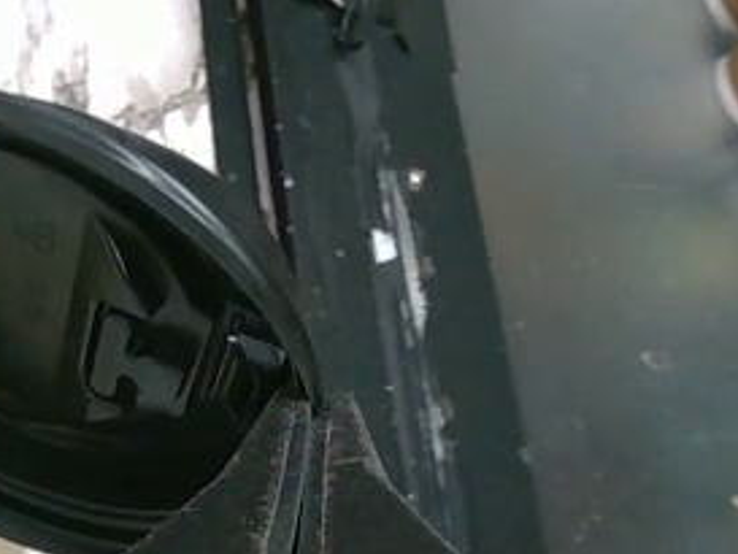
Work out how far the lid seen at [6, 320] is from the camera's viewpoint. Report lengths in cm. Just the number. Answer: 16.4
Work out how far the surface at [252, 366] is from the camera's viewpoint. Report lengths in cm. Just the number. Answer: 15.1
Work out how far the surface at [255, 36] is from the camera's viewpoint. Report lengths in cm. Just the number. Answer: 47.3
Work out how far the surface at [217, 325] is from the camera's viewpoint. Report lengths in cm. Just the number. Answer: 15.2
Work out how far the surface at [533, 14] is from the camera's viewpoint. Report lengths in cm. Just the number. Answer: 63.6
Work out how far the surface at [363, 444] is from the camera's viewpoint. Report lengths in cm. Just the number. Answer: 12.4
